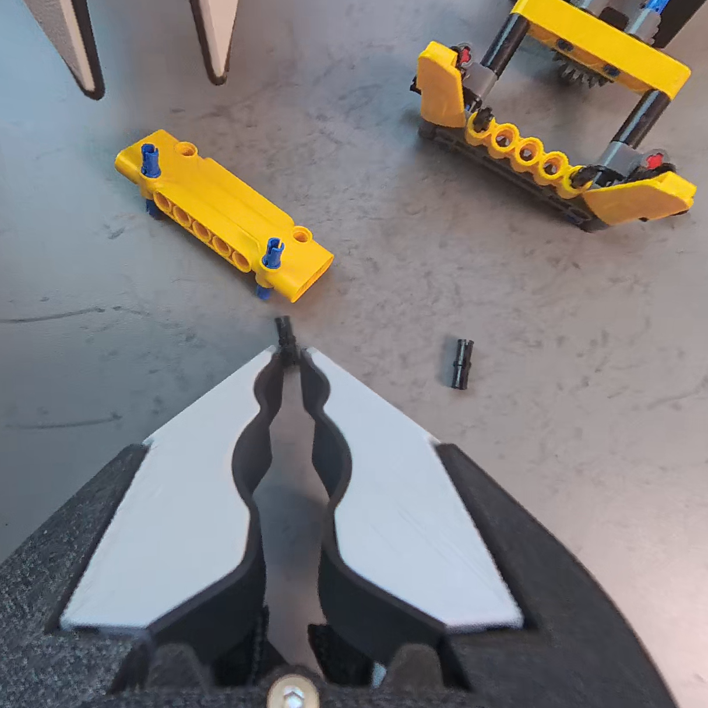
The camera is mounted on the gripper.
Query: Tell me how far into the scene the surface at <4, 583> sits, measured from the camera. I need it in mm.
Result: 60 millimetres.
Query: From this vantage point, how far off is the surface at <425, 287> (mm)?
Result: 164 millimetres.
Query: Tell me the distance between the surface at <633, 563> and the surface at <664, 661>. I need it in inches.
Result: 1.2 inches.
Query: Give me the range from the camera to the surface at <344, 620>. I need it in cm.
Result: 7.1 centimetres.
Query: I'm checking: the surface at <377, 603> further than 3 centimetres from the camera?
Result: Yep.
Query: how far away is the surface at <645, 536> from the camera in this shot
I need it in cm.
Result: 15.4 centimetres.
